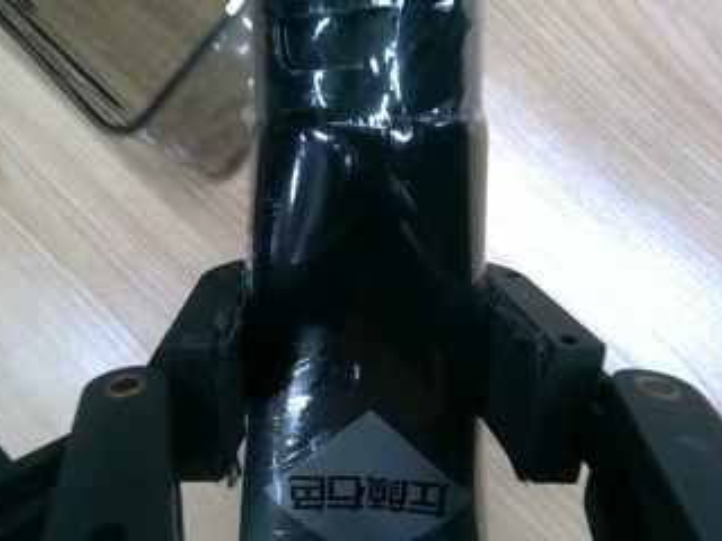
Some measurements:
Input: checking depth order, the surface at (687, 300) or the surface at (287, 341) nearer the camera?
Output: The surface at (287, 341) sits closer.
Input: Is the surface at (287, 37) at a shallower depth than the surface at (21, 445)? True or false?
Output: true
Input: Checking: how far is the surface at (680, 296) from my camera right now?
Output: I'd say 19.5 cm.
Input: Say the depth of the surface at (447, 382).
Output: Close to 8.2 cm.
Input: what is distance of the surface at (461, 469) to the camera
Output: The camera is 8.3 cm from the surface at (461, 469).
